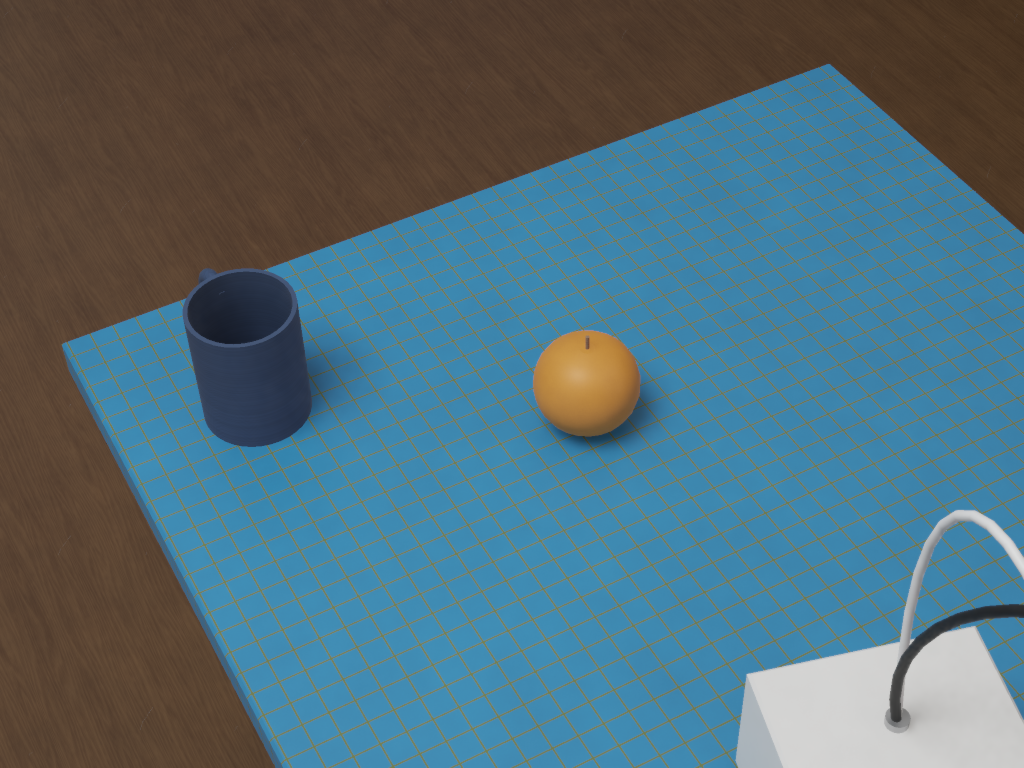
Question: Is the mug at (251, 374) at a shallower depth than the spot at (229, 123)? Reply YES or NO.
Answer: YES.

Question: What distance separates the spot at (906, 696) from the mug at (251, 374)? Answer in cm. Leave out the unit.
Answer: 44.6

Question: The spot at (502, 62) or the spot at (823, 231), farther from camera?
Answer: spot at (502, 62)

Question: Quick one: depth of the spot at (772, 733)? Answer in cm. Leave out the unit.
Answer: 89.4

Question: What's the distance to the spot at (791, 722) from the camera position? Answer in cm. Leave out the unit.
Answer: 89.7

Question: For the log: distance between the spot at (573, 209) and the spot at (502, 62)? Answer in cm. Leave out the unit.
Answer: 129.6

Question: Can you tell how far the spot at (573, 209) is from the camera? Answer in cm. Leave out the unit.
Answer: 130.8

